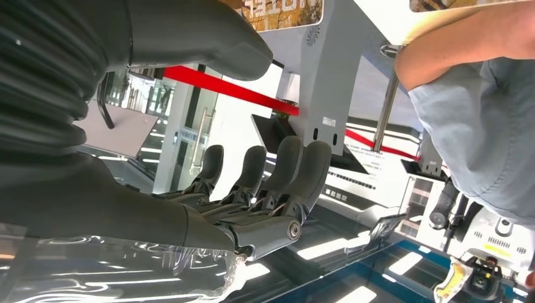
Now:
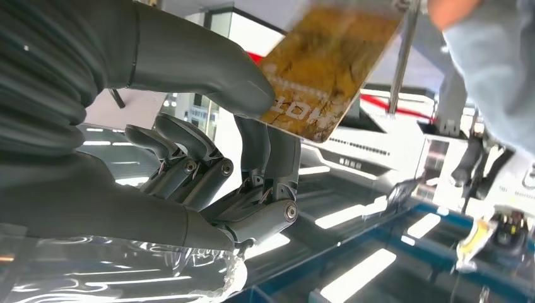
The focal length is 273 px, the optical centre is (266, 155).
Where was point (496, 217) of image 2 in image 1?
[471, 262]
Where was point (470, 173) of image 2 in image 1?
[447, 217]
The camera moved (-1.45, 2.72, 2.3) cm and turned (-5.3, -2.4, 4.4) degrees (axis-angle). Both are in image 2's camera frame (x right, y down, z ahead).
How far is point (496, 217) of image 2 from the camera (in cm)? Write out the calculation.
Same point in image 1: (471, 262)
Lens distortion: small
With the camera's turn undone = (471, 262) rotated by (5.3, 2.4, -4.4) degrees = (490, 221)
Shift in x = 490 − 496 = -6 px, too small to triangulate
Estimated depth ≈ 153.9 cm
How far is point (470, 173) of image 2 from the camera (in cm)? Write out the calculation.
Same point in image 1: (447, 217)
Lens distortion: small
With the camera's turn undone = (447, 217) rotated by (5.3, 2.4, -4.4) degrees = (465, 178)
Shift in x = 465 − 470 = -5 px, too small to triangulate
Estimated depth ≈ 157.6 cm
